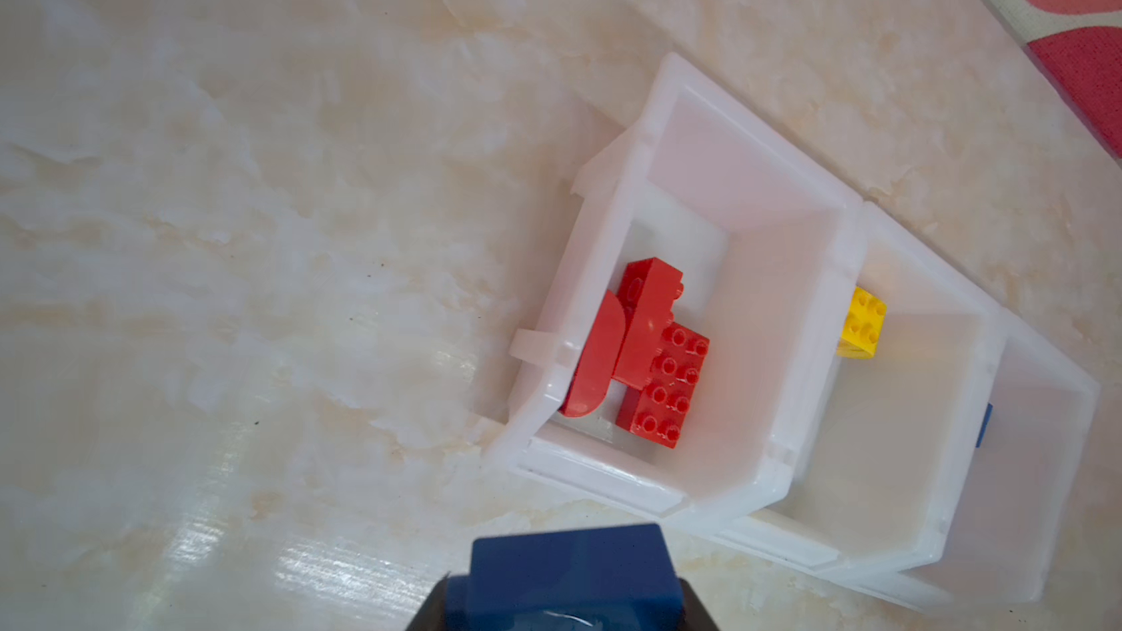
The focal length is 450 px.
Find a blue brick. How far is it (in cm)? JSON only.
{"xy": [572, 611], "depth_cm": 7.7}
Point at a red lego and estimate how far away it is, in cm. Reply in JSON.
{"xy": [656, 406], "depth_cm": 25.5}
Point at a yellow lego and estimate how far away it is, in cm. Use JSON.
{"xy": [865, 320], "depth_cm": 27.5}
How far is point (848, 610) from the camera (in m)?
0.34
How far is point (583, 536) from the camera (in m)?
0.09
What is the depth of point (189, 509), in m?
0.20
